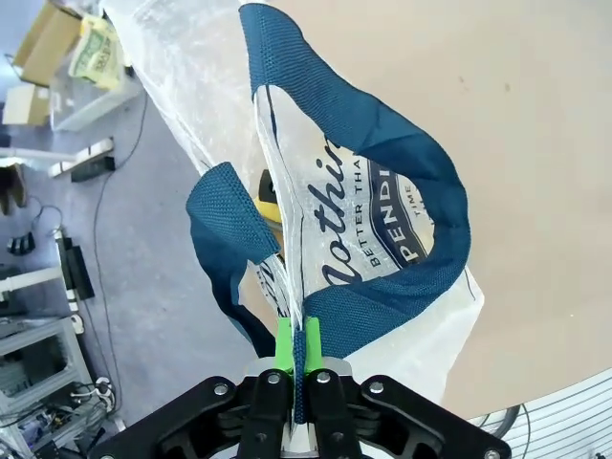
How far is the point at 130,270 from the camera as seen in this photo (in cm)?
144.3

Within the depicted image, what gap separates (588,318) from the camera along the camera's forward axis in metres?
0.345

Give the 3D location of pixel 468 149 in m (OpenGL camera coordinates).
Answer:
(0.177, 0.112, -0.356)

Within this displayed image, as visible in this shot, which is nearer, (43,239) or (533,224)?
(533,224)

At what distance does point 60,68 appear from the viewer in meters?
1.209

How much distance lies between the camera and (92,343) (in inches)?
61.88

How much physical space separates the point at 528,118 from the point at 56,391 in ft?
6.989

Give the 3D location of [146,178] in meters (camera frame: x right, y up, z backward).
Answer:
(-0.718, 0.302, -1.356)

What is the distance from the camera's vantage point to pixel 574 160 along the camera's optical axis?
1.073 ft

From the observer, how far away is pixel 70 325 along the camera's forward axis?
1492 millimetres

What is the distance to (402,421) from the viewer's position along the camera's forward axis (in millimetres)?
87

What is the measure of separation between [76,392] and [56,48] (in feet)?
5.776

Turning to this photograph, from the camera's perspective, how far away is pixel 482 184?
1.173 feet

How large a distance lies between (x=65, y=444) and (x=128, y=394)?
0.488m

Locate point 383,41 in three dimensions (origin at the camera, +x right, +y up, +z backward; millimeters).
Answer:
(85, 245, -354)

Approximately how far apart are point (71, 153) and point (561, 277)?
1.962 meters

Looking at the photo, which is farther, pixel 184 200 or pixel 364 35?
pixel 184 200

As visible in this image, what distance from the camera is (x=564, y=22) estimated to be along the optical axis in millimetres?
297

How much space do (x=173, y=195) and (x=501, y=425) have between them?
1.351 meters

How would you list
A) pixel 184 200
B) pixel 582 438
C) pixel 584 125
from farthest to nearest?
pixel 184 200
pixel 582 438
pixel 584 125

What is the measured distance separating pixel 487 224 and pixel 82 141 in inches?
70.16

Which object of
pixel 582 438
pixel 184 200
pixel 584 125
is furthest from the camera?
pixel 184 200
